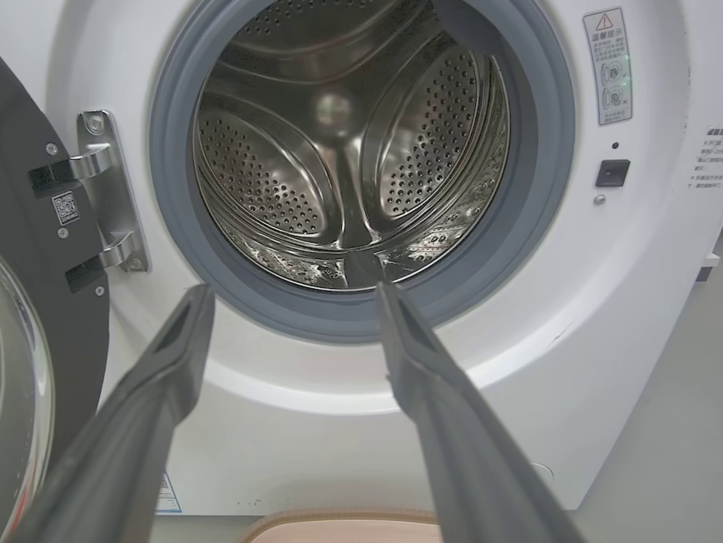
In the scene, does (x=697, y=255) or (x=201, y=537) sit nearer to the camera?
(x=697, y=255)

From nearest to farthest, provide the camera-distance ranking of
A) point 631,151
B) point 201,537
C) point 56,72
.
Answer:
point 56,72 → point 631,151 → point 201,537

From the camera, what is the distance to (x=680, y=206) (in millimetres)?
359

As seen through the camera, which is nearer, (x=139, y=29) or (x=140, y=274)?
(x=139, y=29)

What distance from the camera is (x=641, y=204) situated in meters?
0.368

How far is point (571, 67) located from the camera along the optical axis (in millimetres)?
316

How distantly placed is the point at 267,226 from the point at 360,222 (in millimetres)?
176

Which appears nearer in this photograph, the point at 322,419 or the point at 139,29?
the point at 139,29

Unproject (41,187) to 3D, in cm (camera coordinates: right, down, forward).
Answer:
(-21.9, -5.8, 25.0)

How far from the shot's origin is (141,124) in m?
0.297

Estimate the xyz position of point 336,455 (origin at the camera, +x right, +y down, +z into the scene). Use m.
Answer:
(-0.031, 0.219, 0.486)

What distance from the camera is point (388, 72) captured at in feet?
2.150

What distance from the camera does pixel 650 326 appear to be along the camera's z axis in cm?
42.3

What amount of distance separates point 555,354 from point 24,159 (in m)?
0.472

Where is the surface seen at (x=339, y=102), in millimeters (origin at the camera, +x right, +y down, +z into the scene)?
(-36, -275, 664)

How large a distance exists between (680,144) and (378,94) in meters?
0.441

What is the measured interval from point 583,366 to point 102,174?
0.485 metres

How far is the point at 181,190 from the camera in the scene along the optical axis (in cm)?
32.6

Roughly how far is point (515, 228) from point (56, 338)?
0.378 metres

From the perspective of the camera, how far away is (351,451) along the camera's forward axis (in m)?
0.485

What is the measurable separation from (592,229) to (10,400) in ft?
1.502

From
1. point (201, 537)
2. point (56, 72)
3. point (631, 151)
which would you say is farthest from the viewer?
point (201, 537)

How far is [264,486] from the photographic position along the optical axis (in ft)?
1.678
